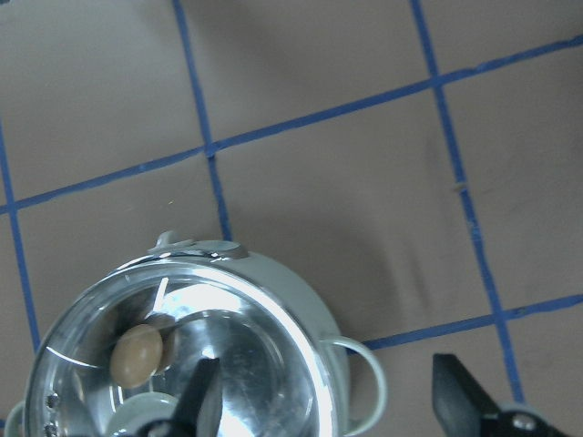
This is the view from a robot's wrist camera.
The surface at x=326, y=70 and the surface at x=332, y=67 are 0.007 metres apart.
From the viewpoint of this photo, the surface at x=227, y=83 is 0.455 metres away.
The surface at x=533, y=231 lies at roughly 0.402 metres from the camera.
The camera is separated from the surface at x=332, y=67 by 0.439 metres.
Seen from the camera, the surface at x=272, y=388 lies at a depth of 0.397 metres.
